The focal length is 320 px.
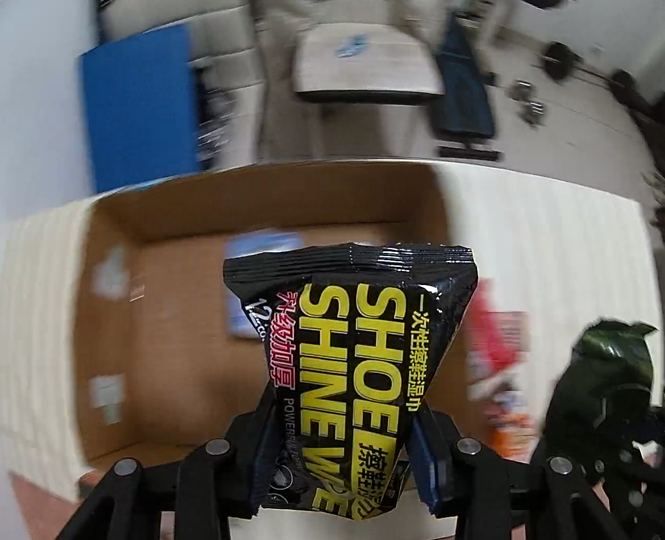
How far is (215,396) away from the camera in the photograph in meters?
0.310

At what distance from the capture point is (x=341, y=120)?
1.236 metres

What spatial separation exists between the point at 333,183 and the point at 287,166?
0.048 metres

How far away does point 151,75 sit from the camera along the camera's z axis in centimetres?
56.5

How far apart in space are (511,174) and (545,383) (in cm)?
29.5

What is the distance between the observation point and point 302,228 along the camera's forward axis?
35.9 centimetres

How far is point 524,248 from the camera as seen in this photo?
0.367 m

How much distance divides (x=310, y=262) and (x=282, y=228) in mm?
254

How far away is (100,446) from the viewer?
0.205 metres

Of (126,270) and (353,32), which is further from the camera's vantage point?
(353,32)

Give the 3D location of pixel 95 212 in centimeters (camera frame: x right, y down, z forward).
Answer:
(-23.4, -6.4, 24.8)

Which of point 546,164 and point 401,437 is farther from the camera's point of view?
point 546,164

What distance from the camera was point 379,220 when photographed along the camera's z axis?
35.9 centimetres

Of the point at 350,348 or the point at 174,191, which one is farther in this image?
the point at 174,191

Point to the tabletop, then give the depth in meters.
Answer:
[545,240], 0.371 meters

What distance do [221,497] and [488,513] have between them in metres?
0.063

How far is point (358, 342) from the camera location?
0.103m

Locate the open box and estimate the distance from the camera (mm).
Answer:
[172, 343], 323 mm

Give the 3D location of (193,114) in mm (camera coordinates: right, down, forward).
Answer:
(-327, -375, 641)

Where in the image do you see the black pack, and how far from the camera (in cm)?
[353,365], 10.3 cm
